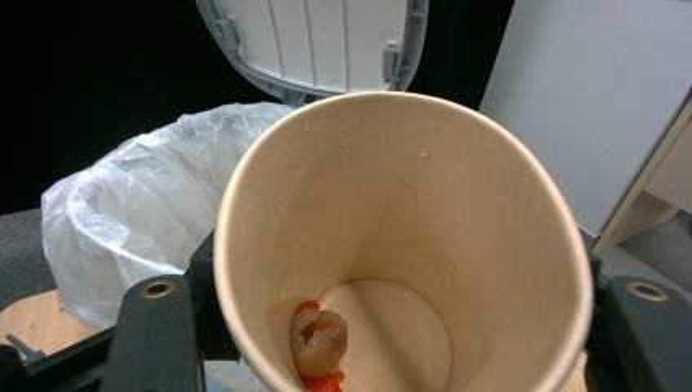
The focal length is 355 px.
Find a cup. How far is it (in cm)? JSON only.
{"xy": [457, 213], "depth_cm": 11.4}
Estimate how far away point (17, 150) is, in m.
1.03
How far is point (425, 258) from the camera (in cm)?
14.8
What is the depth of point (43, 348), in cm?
39.2
